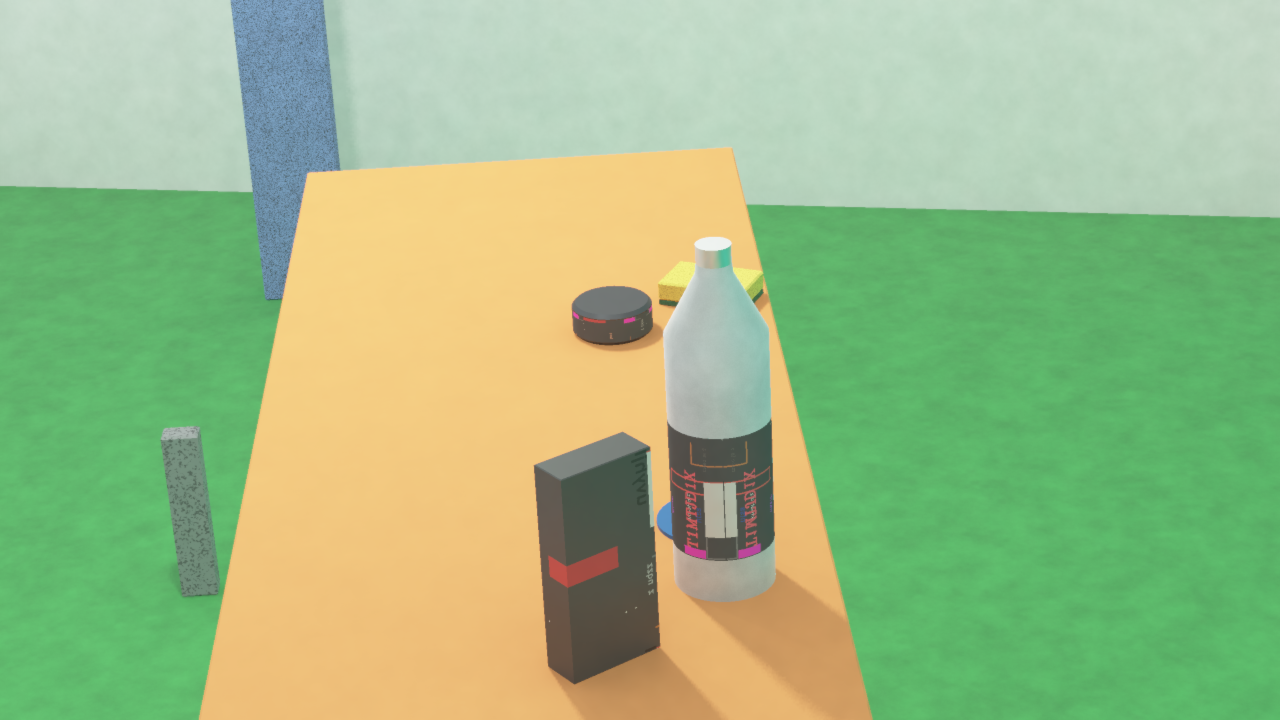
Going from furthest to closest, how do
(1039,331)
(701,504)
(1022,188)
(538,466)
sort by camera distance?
(1022,188) → (1039,331) → (701,504) → (538,466)

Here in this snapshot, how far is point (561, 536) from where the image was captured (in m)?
1.996

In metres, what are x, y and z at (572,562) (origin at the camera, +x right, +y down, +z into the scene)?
(-0.053, 0.160, 2.006)

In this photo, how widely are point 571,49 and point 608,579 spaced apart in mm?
3576

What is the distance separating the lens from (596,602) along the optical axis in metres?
2.035

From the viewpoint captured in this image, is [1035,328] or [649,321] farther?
[1035,328]

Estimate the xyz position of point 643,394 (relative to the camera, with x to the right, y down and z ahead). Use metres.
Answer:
(0.004, 0.035, 2.541)

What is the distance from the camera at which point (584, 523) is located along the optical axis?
2.001 meters

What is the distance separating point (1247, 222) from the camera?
535.3 cm

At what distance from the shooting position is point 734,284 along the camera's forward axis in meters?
2.073

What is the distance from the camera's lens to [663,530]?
2.271m

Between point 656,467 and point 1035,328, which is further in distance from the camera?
point 1035,328

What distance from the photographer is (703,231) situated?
9.621 feet

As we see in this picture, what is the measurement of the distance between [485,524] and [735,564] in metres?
0.275

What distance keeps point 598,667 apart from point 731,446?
21.3 centimetres

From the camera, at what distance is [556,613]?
2.038 metres

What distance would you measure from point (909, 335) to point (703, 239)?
286.8 centimetres
